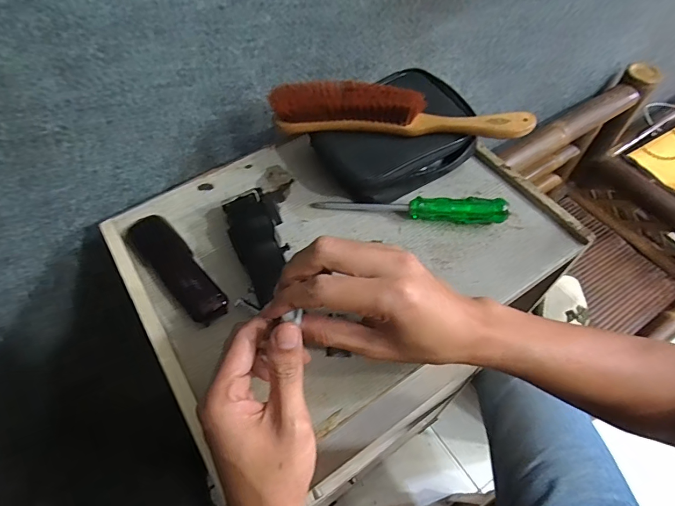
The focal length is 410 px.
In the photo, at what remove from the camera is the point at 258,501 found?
24.7cm

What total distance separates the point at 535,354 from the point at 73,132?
1.453 feet

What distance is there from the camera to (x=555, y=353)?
0.317 metres

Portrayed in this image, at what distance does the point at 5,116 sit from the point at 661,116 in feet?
5.450

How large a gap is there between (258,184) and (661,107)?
147.2 cm

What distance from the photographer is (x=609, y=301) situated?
1.009m

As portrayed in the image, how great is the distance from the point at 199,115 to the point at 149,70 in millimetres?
69

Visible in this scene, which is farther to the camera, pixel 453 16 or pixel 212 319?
pixel 453 16

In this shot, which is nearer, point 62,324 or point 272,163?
point 272,163

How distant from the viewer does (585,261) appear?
3.430 ft

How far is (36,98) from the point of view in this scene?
349 millimetres

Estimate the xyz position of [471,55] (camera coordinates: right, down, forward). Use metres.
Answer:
(0.211, -0.311, 0.649)

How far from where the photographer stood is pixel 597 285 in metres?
1.025

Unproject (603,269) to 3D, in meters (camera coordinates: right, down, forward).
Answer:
(0.669, 0.043, 1.039)

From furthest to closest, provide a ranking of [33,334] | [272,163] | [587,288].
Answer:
[587,288] → [33,334] → [272,163]

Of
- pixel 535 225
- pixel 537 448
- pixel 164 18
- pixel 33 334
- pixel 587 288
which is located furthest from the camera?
pixel 587 288

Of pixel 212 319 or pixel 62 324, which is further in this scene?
pixel 62 324

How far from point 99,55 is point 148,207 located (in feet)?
0.488

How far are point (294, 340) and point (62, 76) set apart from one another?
11.91 inches

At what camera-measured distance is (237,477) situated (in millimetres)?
247

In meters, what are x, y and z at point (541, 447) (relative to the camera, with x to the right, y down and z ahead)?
(0.291, 0.276, 0.587)

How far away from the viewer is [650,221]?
111.1 centimetres

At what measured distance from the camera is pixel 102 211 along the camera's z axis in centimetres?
45.9
